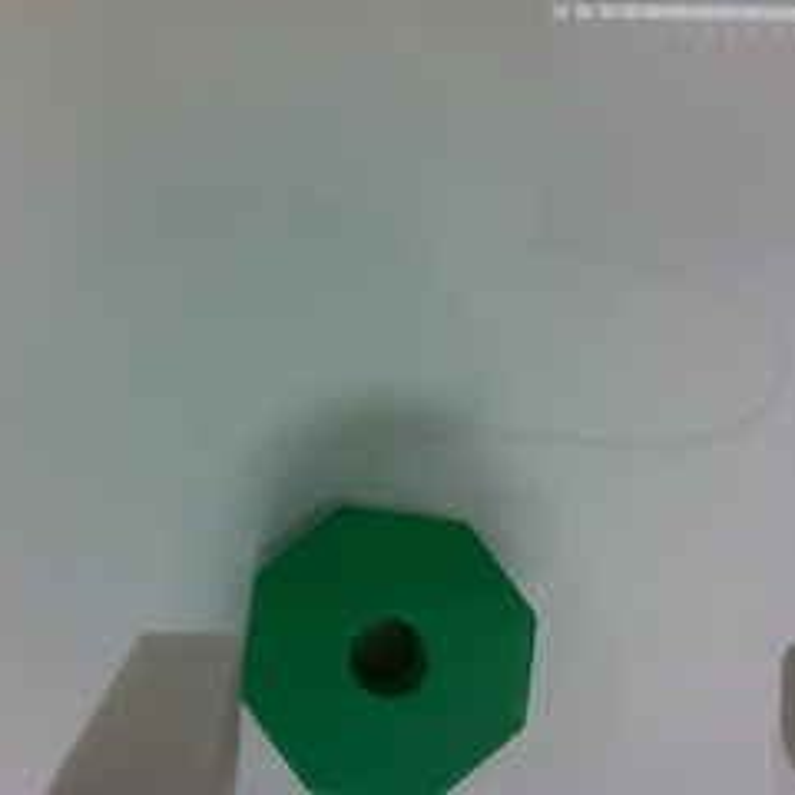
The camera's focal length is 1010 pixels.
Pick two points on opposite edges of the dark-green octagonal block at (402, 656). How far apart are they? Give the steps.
Actual span ≈ 5.8 cm
Endpoints: (250, 640), (527, 670)
Apparent span = √((527 - 250)² + (670 - 640)²) = 279 px
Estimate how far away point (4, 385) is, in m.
0.237
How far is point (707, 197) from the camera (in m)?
0.244
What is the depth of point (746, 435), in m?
0.243
